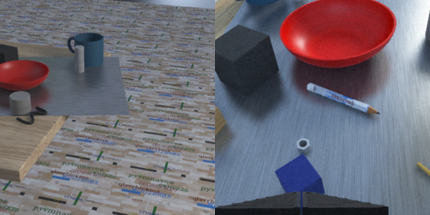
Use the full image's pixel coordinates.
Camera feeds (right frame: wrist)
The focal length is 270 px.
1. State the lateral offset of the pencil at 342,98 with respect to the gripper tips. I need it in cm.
4.7 cm to the right, roughly.
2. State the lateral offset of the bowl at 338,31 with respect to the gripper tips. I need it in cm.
5.7 cm to the right, roughly.
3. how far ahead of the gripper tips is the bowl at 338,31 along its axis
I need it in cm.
26.3 cm ahead.
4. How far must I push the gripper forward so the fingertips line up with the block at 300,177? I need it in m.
0.076 m.
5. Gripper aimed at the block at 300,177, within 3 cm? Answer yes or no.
Yes.
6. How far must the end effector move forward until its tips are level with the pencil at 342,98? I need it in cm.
15.8 cm in the pointing direction.
